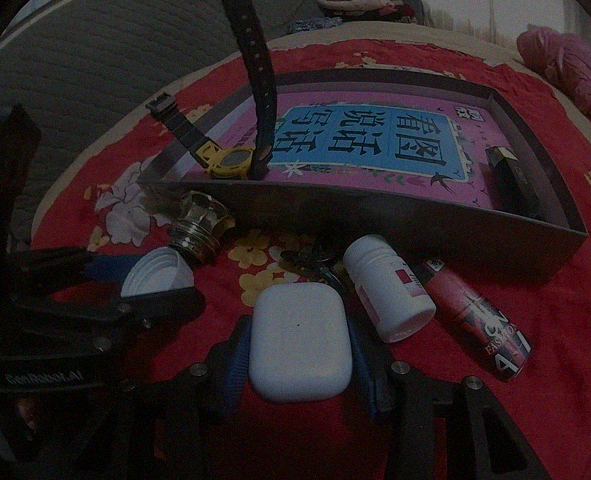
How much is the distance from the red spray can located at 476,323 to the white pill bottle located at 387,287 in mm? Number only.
51
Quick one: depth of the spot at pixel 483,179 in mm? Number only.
134
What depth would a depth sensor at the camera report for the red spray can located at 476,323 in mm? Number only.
88
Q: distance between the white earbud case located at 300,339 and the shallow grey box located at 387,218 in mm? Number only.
67
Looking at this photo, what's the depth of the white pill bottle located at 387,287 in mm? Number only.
92
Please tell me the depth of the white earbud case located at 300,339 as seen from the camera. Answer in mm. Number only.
95
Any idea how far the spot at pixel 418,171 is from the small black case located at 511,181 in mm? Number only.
65
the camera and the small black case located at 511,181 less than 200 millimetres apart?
yes
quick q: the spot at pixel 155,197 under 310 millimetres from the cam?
yes
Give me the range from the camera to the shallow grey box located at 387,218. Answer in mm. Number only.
110
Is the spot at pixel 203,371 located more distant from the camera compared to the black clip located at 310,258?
no
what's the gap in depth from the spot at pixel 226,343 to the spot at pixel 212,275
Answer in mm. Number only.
49
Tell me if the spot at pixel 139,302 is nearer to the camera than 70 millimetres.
no
